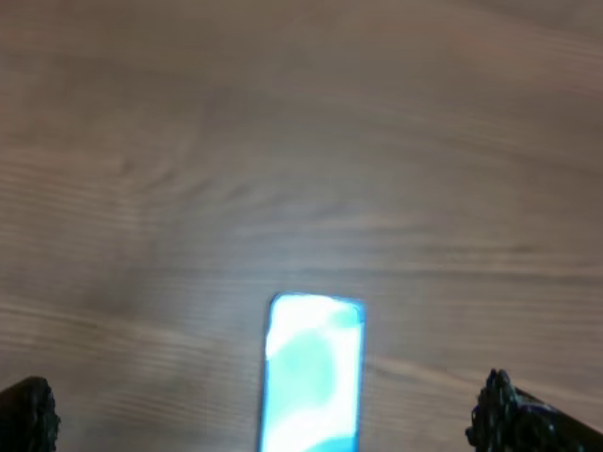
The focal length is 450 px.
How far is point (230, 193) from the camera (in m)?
0.363
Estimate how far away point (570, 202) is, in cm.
42.8
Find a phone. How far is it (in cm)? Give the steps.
Position in the image: (309, 417)
Opposite edges: (264, 391), (359, 397)
Span in the image = sqrt((359 - 264)^2 + (397 - 391)^2) = 95 px
True span: about 7.4 cm
Depth = focal length * true span / span in the image = 450 * 7.4 / 95 = 35.1 cm
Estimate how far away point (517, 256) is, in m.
0.405
